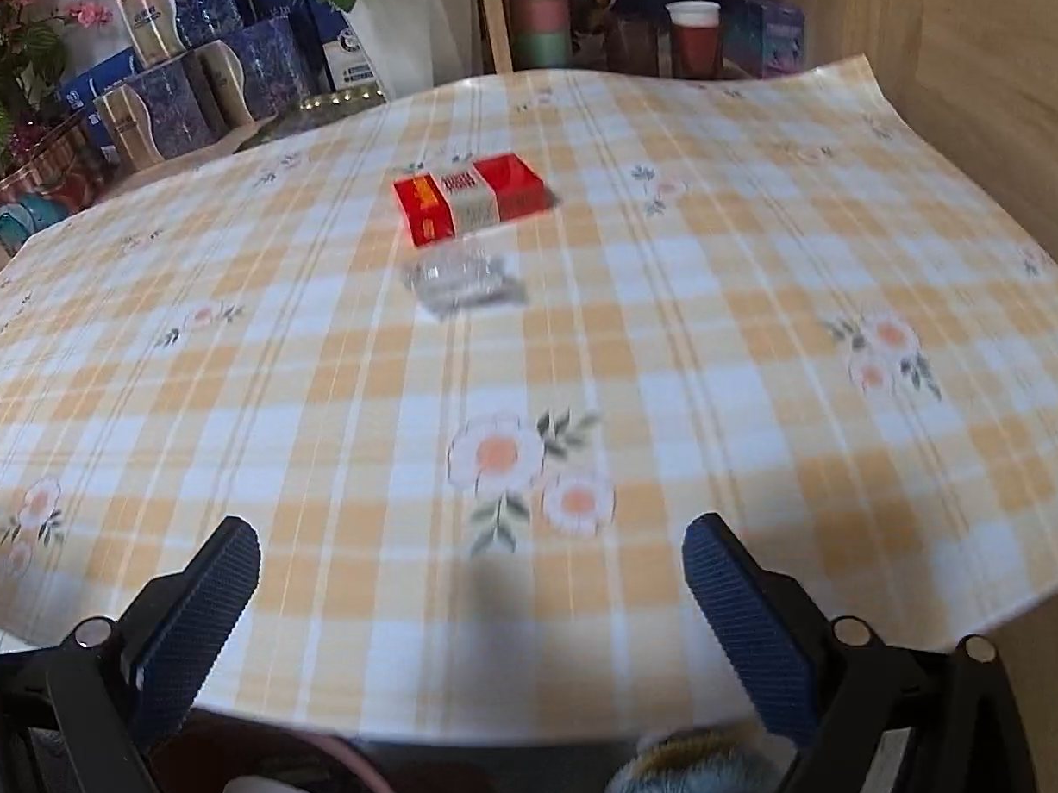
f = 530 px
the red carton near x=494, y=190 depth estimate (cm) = 31.5
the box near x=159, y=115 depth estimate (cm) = 69.0
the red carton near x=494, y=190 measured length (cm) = 8.8
